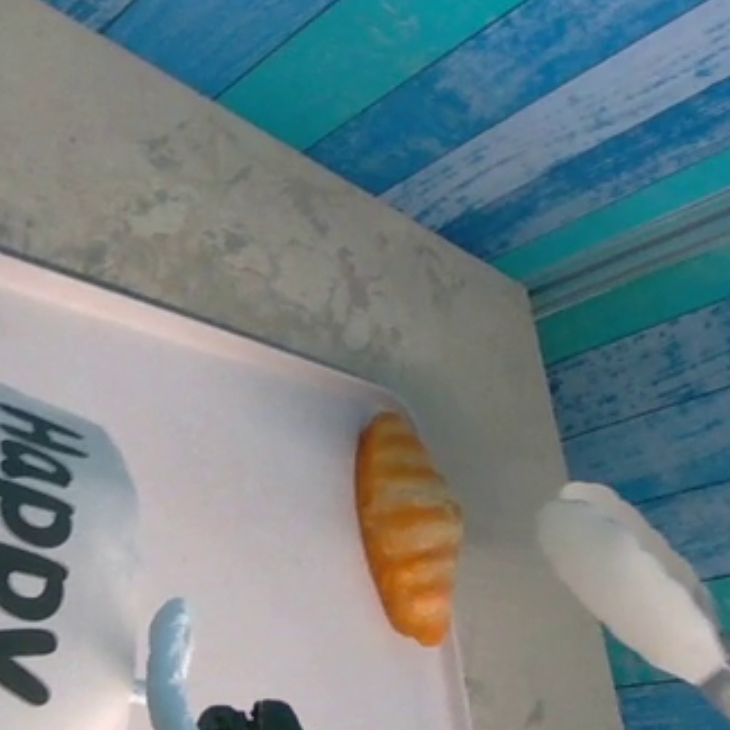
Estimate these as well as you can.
Can you estimate how wide the croissant at (407,511) actually is? [centimetres] Roughly is fine.
6 centimetres
Give an estimate of the overall length of the croissant at (407,511). [centimetres] Roughly is fine.
14 centimetres
Could you estimate how far the croissant at (407,511) is from the camera? [centimetres] Roughly is fine.
51 centimetres
Measure how far the tray at (232,432) and the croissant at (407,511) are from each other. [centimetres] Roughly is fine.
12 centimetres
